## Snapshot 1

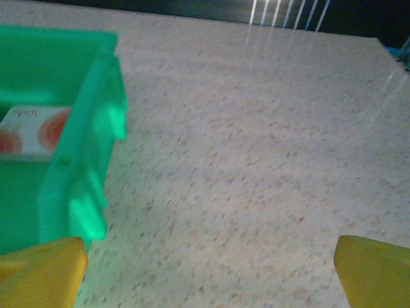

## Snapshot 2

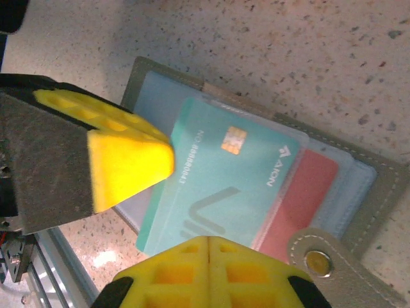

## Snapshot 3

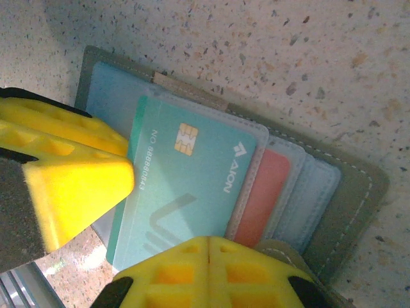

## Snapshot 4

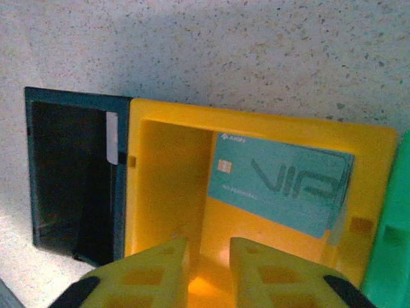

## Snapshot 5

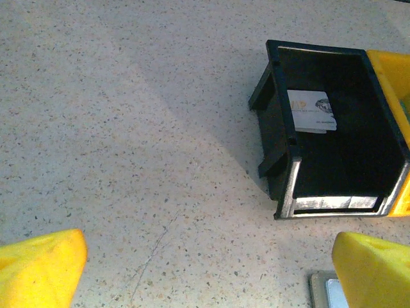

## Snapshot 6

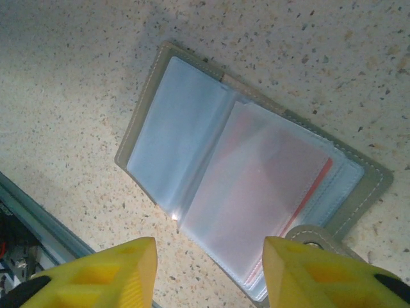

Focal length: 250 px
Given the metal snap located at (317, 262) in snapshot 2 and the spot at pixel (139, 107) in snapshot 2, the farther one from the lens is the spot at pixel (139, 107) in snapshot 2.
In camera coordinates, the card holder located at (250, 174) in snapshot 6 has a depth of 6 in.
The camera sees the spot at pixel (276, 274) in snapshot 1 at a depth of 6 in.
